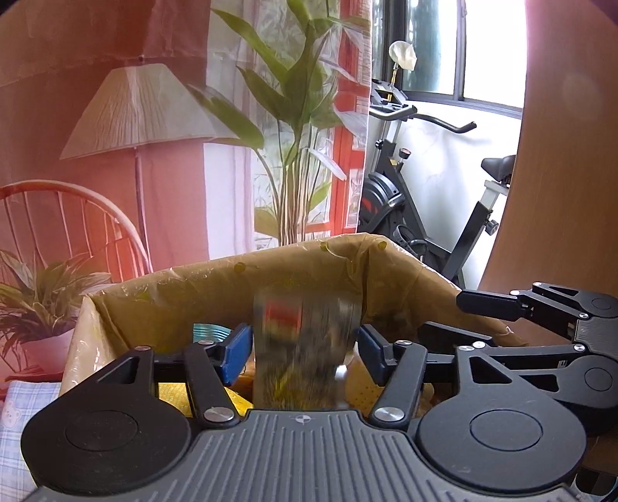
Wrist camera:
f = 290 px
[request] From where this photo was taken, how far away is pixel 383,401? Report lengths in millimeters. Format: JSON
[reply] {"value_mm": 66}
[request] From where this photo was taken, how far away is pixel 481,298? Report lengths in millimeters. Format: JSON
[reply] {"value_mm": 182}
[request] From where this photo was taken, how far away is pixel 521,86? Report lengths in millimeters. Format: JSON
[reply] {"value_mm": 830}
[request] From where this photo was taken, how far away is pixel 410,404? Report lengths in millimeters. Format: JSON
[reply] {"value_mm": 63}
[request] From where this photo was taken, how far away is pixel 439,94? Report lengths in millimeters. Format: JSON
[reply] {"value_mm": 1268}
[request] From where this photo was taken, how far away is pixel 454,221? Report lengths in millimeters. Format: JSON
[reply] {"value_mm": 1238}
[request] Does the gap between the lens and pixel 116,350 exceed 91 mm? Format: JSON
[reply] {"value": true}
